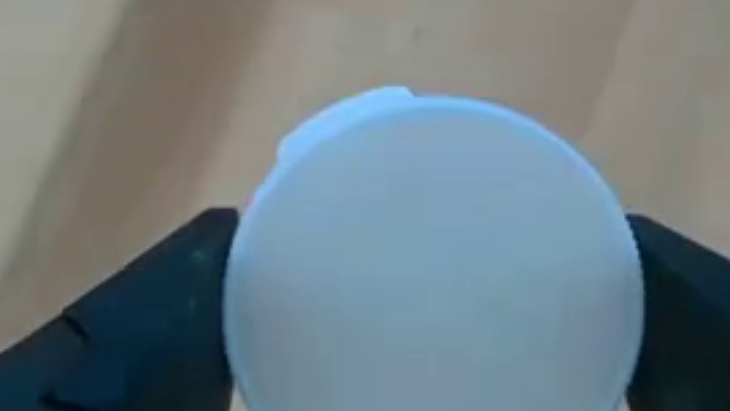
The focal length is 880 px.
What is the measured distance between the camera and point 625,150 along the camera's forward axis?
14.37 inches

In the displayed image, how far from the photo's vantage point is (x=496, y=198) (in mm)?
97

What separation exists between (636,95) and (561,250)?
0.942ft

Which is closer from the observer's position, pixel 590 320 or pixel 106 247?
pixel 590 320

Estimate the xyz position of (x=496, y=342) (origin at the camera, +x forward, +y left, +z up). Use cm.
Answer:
(9.8, -1.4, -1.5)

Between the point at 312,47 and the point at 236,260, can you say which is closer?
the point at 236,260

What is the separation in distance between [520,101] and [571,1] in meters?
0.05

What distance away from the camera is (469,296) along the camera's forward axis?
0.10m

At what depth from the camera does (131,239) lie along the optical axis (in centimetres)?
36.1

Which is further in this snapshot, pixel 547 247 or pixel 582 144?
pixel 582 144

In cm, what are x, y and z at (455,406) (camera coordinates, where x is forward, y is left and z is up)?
(9.8, -1.0, -2.2)

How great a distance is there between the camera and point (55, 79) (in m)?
0.21

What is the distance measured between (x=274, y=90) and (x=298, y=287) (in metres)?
0.27

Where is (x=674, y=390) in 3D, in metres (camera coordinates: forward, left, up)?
(0.090, -0.031, -0.018)

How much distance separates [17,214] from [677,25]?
27.4 centimetres

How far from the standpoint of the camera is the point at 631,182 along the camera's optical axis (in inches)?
14.40

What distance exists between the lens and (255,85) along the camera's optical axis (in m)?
0.36

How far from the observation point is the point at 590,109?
364 millimetres

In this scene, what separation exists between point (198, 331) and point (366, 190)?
0.03 metres

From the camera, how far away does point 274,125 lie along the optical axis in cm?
36.0

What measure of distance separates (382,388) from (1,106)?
0.15 m
